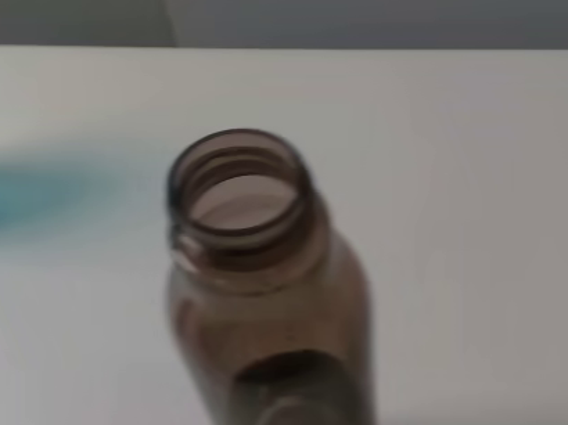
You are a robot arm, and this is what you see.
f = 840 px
Operator: Which is the far one, the spot at (244, 69) or the spot at (305, 190)?
Robot: the spot at (244, 69)
Operator: Relative to the spot at (183, 244), how far back does the spot at (536, 57) sit?
Robot: about 33.9 centimetres
Operator: Can you estimate how far the spot at (527, 353) is from the bottle at (273, 342)?
Robot: about 23.0 centimetres
